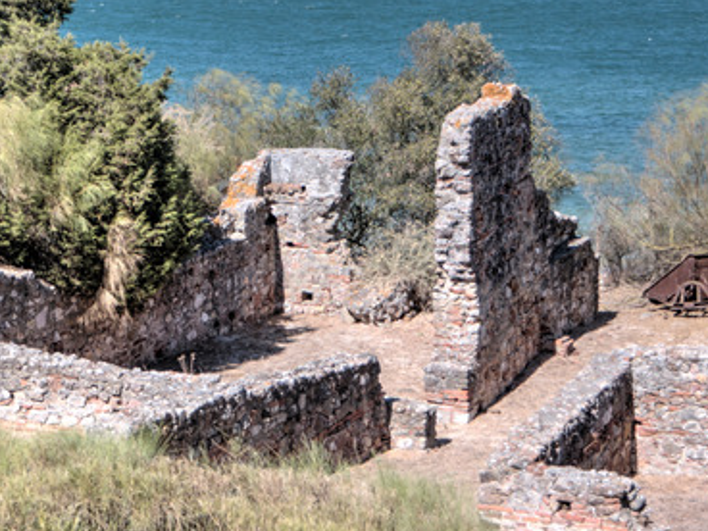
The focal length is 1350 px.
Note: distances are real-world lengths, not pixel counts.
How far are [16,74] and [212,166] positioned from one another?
7410 mm

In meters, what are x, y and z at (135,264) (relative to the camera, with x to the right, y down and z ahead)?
(-2.75, -0.01, 16.95)

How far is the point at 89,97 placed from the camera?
56.8 ft

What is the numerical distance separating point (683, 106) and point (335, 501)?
1700 cm

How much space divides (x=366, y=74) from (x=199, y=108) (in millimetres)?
33544

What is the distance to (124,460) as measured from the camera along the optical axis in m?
8.14

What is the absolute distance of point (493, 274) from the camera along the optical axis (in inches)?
643

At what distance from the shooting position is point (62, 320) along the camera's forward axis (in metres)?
16.4

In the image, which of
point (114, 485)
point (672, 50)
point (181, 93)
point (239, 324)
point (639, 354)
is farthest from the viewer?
point (672, 50)

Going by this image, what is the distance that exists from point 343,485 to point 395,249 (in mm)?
13243

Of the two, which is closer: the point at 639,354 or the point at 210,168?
the point at 639,354

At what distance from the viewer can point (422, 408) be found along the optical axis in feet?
46.1

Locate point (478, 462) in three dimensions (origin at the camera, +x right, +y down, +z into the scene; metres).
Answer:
(1.24, 1.97, 13.59)

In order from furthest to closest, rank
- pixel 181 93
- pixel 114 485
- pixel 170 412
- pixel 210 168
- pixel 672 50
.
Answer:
pixel 672 50 > pixel 181 93 > pixel 210 168 > pixel 170 412 > pixel 114 485

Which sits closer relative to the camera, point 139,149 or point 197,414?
point 197,414

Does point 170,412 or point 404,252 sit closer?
point 170,412

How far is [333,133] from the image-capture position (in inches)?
1021

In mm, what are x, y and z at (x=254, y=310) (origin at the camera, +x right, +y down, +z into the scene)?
(-1515, 690, 20586)

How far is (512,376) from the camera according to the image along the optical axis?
17.4 meters

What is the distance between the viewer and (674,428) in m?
13.9

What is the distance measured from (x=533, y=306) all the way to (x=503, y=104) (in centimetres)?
322

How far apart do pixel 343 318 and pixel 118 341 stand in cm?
455

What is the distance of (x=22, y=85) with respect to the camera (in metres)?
17.7
